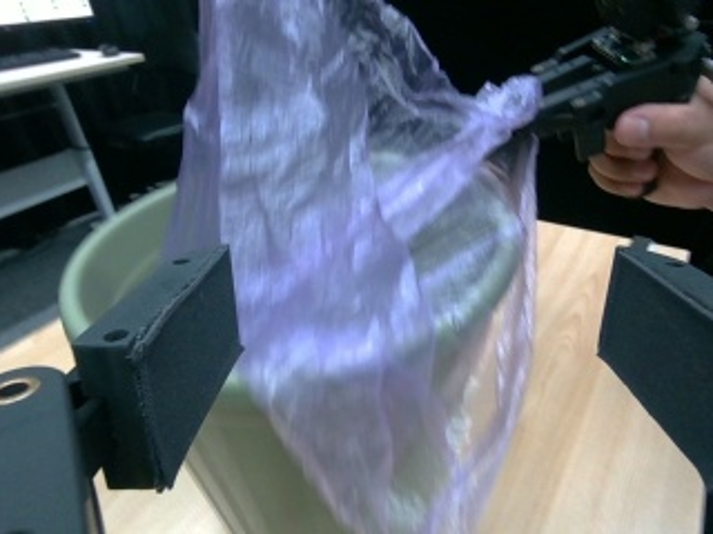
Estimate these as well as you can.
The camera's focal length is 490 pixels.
Prompt: From this vantage point, how far off is the spot at pixel (611, 136)? Use a full sentence.
Response: From where the picture was taken, the spot at pixel (611, 136) is about 28.0 cm away.

Prompt: Could you check which is nearer to the camera, the bin at (112, 268) or the spot at pixel (5, 83)? Use a full sentence.
Response: Depth-wise, of the bin at (112, 268) and the spot at pixel (5, 83), the nearer is the bin at (112, 268).

Prompt: Estimate the camera's range to the spot at pixel (112, 412). Use a full sentence.
Response: The camera sees the spot at pixel (112, 412) at a depth of 6.9 cm.

Prompt: From the camera, how far is the spot at pixel (604, 174)? Use a full sentence.
Response: From the lens, the spot at pixel (604, 174) is about 31.1 cm away.

